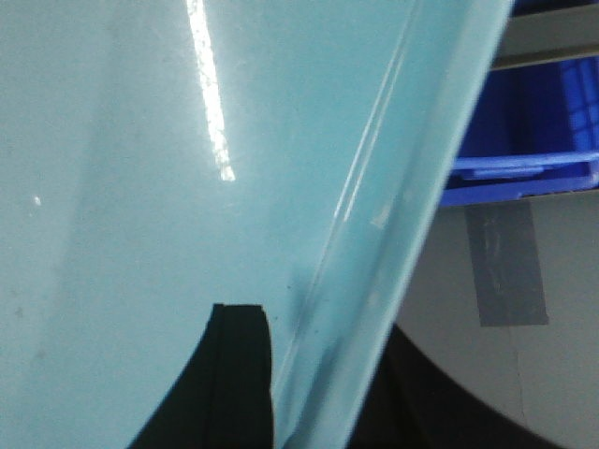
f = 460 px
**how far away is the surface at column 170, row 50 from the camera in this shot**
6.8 in

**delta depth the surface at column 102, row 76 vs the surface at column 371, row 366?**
4.0 in

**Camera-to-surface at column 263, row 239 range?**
7.0 in

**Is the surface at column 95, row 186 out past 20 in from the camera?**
no

